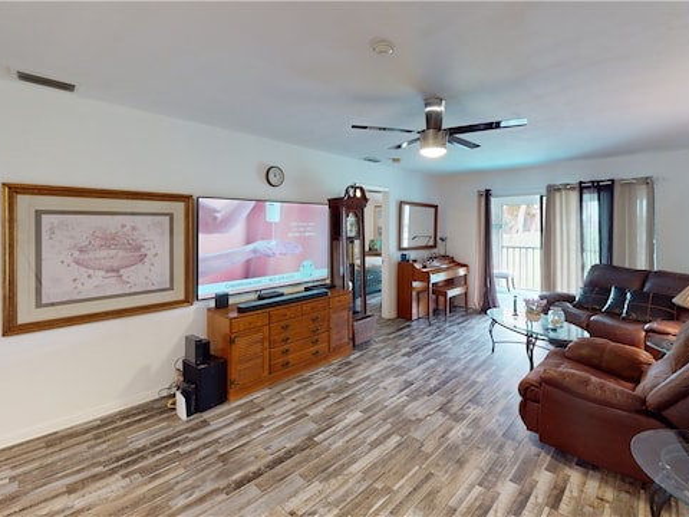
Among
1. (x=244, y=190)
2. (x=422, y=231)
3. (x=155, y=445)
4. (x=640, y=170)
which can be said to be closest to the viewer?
(x=155, y=445)

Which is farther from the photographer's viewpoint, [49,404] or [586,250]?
[586,250]

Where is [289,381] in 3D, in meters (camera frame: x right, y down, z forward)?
(-0.53, 1.18, 3.42)

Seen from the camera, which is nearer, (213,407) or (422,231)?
(213,407)

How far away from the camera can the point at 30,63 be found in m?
2.15

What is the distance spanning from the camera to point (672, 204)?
14.2 ft

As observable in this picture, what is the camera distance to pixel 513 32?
175cm

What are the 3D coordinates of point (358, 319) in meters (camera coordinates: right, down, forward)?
(0.17, 0.76, 4.38)

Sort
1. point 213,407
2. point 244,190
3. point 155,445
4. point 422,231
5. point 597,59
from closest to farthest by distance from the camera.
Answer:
point 597,59, point 155,445, point 213,407, point 244,190, point 422,231

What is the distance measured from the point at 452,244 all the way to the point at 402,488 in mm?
4953

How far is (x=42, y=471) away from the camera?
2.20 m

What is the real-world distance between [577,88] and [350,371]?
10.0 feet

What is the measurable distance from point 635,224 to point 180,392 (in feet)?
18.2

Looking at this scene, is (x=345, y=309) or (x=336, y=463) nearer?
(x=336, y=463)

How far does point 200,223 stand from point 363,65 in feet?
6.47

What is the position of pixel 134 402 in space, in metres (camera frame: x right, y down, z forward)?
(-1.73, 1.19, 2.97)

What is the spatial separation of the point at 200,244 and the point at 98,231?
2.46 ft

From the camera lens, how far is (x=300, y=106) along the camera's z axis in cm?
281

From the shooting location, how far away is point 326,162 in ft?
14.5

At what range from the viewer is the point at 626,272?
14.0ft

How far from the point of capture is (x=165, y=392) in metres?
3.13

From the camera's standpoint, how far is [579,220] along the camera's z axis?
492cm

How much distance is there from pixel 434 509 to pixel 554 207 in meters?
4.66
